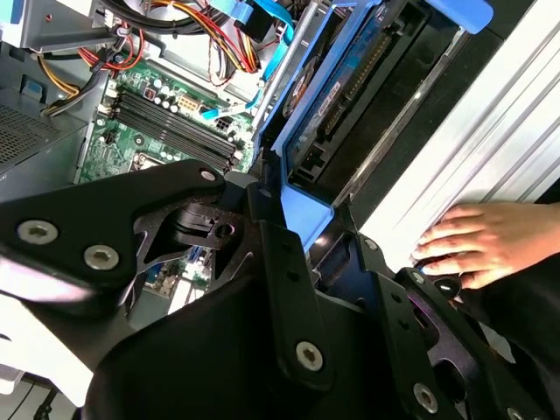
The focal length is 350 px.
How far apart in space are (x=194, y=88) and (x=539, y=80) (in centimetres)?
37.4

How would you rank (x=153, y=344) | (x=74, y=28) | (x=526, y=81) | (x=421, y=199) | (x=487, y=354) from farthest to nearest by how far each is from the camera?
(x=421, y=199), (x=526, y=81), (x=74, y=28), (x=487, y=354), (x=153, y=344)

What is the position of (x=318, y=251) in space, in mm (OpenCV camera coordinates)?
(16, 18, 141)

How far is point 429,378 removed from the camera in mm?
73

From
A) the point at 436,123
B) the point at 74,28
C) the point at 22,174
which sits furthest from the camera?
the point at 22,174

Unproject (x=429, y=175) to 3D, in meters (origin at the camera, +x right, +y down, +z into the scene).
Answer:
(0.187, -0.041, 0.429)

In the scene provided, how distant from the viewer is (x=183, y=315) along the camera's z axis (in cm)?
6.8

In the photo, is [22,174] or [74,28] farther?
[22,174]

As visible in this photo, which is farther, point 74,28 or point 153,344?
point 74,28

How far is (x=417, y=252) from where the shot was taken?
47.4 centimetres

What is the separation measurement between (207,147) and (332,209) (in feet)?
0.905

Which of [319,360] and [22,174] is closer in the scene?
[319,360]

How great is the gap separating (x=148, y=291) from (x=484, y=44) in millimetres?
429

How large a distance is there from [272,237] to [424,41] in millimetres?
88

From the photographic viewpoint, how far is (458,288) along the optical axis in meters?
0.452

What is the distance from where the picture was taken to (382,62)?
12.3 centimetres

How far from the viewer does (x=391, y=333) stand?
0.079 metres

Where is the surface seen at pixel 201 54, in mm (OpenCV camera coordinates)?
(-80, -160, 359)

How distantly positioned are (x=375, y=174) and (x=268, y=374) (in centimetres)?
19.6

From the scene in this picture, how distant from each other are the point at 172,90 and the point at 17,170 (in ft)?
0.527

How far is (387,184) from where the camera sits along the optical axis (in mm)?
242

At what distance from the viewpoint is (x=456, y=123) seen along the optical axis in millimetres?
398

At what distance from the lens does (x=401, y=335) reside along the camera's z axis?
0.263 feet
